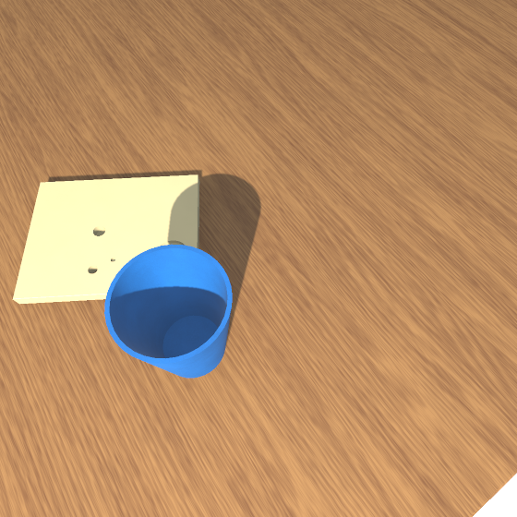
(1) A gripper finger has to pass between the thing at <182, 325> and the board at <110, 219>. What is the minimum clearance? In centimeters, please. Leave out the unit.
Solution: 1.7
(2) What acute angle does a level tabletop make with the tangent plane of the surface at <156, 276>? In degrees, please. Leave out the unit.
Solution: 83
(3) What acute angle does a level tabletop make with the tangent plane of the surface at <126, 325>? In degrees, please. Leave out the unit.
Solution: 83
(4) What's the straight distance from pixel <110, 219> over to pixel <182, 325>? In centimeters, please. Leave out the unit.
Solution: 12.9
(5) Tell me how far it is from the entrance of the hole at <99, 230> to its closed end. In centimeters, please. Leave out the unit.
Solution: 0.8
